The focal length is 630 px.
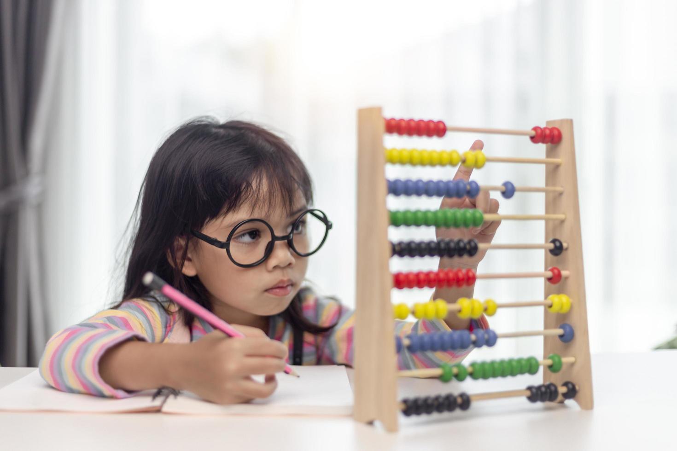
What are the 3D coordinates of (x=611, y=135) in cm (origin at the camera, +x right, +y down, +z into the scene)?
(128, -42, 295)

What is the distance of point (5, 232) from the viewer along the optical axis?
2.61 metres

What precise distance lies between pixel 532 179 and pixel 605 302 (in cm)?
69

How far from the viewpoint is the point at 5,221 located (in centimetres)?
261

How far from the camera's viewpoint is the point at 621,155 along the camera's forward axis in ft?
9.70

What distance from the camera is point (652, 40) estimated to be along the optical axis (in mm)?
2967

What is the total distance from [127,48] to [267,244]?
6.71ft

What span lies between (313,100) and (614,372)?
2.08 m

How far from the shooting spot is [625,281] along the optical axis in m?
2.97

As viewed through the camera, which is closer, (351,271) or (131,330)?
(131,330)

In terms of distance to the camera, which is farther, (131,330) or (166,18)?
(166,18)

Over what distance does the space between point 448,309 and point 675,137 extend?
270 cm

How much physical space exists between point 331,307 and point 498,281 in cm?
174

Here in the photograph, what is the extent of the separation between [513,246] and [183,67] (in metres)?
2.26

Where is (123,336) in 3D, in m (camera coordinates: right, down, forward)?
(-0.29, 0.15, 0.83)

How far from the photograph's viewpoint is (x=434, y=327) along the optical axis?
1.03 meters

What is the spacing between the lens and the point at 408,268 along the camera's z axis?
9.27 ft

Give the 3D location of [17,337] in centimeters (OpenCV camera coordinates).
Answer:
(-134, 46, 261)

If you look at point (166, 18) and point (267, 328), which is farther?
point (166, 18)

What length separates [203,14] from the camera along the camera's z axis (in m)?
2.76

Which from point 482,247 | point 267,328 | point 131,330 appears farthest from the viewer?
point 267,328

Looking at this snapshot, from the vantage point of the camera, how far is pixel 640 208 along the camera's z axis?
2979mm

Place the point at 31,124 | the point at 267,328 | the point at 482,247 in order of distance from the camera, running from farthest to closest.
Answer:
1. the point at 31,124
2. the point at 267,328
3. the point at 482,247
